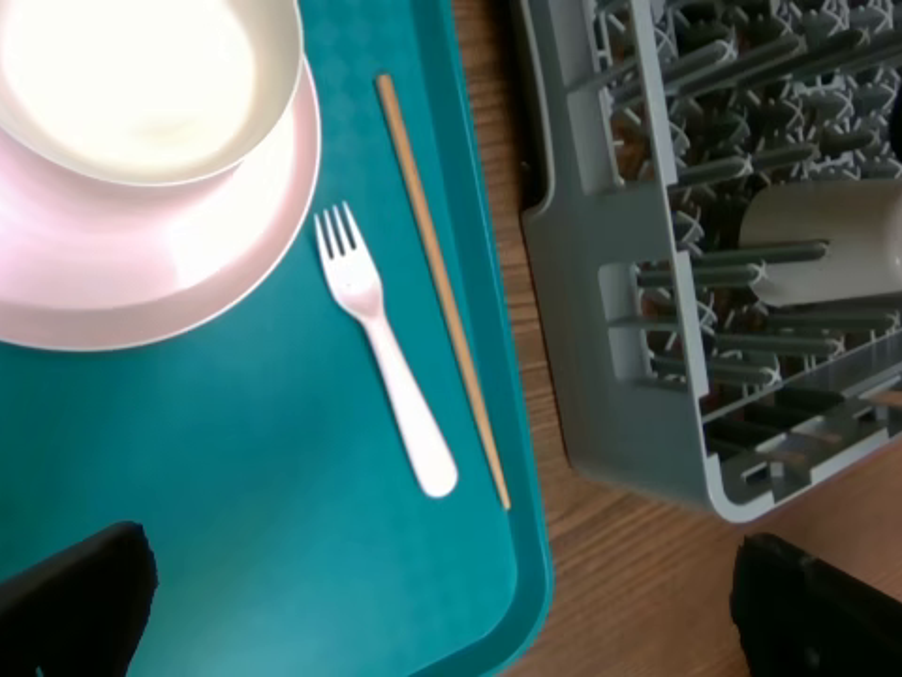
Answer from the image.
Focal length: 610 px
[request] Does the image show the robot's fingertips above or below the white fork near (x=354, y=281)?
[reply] In the image, the robot's fingertips are below the white fork near (x=354, y=281).
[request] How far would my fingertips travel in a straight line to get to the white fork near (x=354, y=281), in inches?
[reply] My estimate: 8.5 in.
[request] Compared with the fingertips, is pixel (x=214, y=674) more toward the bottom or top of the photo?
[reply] Pixel (x=214, y=674) is closer to the bottom edge than the fingertips.
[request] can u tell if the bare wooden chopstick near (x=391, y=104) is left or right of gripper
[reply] That's left.
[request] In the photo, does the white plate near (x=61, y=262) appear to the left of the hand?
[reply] yes
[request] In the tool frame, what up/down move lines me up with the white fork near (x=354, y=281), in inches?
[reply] The up/down offset of the white fork near (x=354, y=281) from the tool axis, in gripper coordinates, is 1.3 in down.
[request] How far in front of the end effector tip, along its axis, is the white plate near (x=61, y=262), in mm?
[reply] Around 167 mm forward.
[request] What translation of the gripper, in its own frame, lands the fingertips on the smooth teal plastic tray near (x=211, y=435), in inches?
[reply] Move the gripper 4.2 in left, 3.6 in down and 6.4 in forward.
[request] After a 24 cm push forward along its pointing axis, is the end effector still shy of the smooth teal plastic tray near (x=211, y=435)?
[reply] no
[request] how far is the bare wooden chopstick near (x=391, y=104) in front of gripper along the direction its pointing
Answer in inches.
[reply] 9.9 in ahead.
